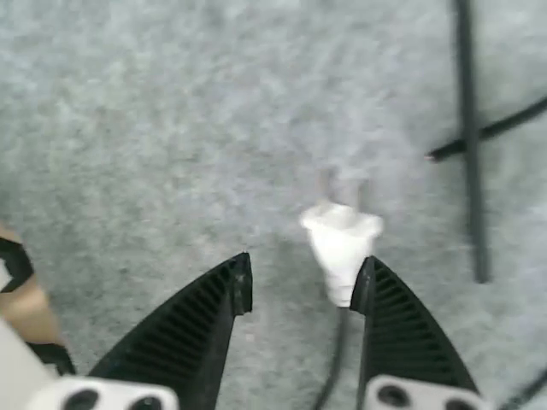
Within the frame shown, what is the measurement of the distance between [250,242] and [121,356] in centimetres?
6.9

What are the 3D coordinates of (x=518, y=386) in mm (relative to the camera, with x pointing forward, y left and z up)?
(182, -112, -86)

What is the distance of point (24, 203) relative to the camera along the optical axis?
0.14 m

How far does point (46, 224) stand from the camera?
13.9 centimetres

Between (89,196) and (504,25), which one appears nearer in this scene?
(504,25)

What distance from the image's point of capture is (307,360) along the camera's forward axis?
17.1cm

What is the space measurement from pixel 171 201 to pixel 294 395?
111mm

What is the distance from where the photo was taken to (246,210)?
0.452 feet

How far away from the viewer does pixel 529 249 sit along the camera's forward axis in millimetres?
146

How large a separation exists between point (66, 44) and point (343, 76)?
3.22 inches

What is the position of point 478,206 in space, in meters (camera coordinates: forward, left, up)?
(0.136, -0.069, 0.000)

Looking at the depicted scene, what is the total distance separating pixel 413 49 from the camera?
114 mm

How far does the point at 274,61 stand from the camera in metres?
0.11

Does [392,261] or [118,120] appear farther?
[392,261]

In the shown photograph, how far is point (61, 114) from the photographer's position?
121mm

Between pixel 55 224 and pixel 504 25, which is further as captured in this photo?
pixel 55 224
